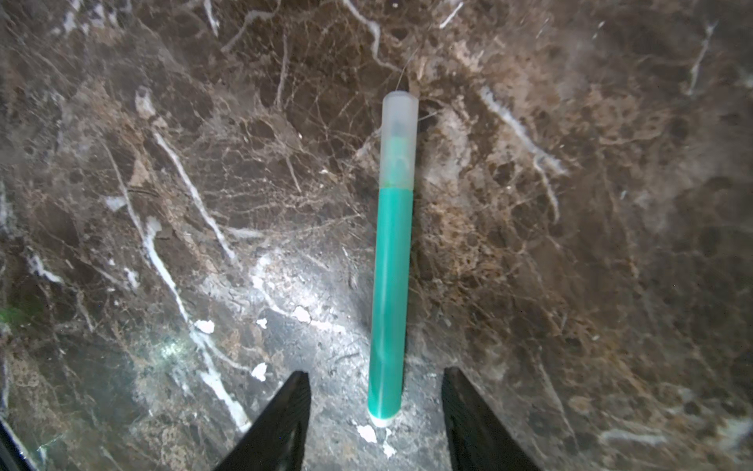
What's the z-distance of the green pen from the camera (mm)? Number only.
112

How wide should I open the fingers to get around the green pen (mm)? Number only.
15

